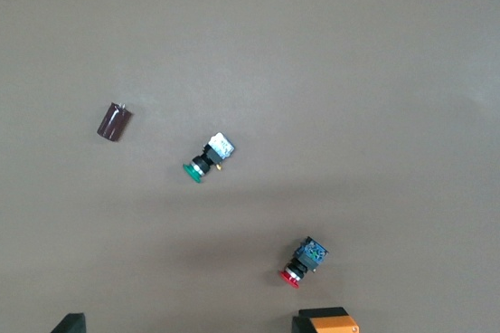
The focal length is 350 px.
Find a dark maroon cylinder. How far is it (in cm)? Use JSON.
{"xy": [117, 118], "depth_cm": 51.1}
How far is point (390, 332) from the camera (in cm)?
58.8
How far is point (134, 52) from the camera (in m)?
0.519
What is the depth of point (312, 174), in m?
0.547
